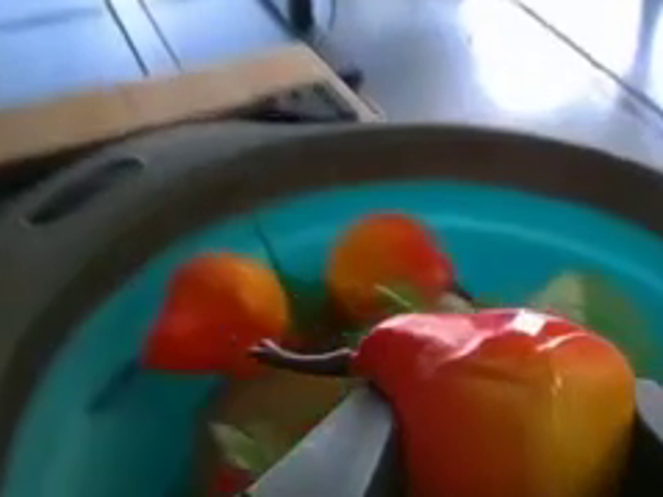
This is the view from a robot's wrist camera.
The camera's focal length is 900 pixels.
**How far does the point at column 589, row 465 lie from the point of view of this shot in centimeters? Just the number.**
8.7

**How far does the point at column 317, row 229 lie from the point of view of this shot in centimeters? Just the number.**
25.0

**How far does the point at column 223, row 31 lie from the point of view of this shot in centimeters? Just the number.**
278.4

**How far does the point at column 184, row 295 lie from the point of view of this shot in centimeters? Just the number.**
22.1

**How far does the point at column 145, row 348 lie from the point of view of this shot in centimeters? Just the number.**
21.9

**How far does the point at column 90, row 98 lie from the point of view of this shot in centimeters? Just the number.**
74.6

